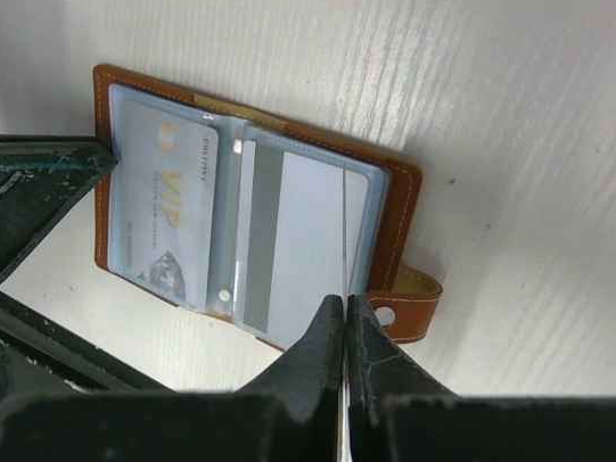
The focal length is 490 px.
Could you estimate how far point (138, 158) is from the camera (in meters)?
0.229

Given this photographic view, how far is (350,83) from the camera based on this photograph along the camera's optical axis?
0.181 m

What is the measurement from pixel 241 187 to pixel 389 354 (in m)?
0.124

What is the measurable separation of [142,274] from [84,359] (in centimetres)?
10.5

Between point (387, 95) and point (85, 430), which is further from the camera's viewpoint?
point (387, 95)

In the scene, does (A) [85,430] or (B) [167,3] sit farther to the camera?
(B) [167,3]

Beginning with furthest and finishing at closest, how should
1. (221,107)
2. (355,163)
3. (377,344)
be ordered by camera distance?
1. (221,107)
2. (355,163)
3. (377,344)

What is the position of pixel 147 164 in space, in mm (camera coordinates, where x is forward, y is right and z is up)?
(227, -71, 29)

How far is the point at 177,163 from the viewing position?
0.711ft

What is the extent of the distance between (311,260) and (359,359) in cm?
10.9

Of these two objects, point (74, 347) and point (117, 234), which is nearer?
point (117, 234)

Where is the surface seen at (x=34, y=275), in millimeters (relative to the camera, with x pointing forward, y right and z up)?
(311, -164, -28)

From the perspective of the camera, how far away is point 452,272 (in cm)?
18.5

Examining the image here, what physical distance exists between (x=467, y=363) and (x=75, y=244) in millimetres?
218

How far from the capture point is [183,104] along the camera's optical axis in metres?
0.210

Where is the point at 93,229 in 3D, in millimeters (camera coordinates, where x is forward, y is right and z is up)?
(272, -113, 1)

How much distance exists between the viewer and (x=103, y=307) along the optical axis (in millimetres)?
291

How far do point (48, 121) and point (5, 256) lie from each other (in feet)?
0.255

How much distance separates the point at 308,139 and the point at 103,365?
210 millimetres

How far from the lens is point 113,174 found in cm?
24.2

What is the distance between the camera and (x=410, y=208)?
0.588 ft

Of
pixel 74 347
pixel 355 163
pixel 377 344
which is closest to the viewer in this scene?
pixel 377 344

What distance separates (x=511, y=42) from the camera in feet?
0.499
